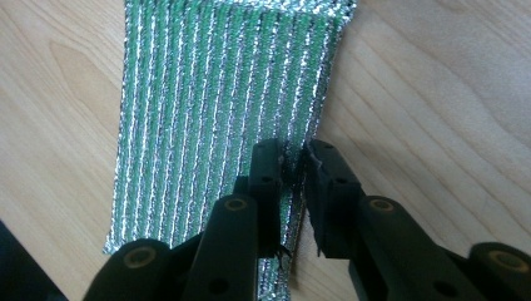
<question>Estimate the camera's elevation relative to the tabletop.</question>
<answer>around 118 millimeters</answer>
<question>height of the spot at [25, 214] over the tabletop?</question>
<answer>around 0 millimeters</answer>
